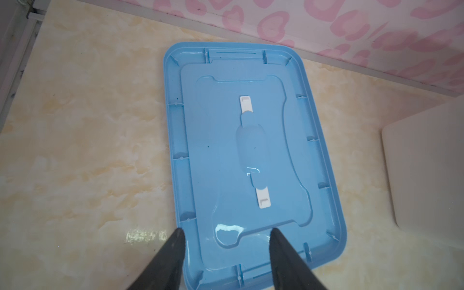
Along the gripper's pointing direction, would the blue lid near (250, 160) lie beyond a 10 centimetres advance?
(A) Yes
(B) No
A
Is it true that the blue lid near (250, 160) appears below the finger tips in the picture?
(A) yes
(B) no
B
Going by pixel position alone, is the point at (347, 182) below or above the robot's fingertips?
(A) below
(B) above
B
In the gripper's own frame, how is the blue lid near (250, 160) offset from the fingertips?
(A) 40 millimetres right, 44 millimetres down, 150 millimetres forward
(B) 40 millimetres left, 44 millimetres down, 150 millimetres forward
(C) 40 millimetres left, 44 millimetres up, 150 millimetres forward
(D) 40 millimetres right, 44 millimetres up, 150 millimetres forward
A
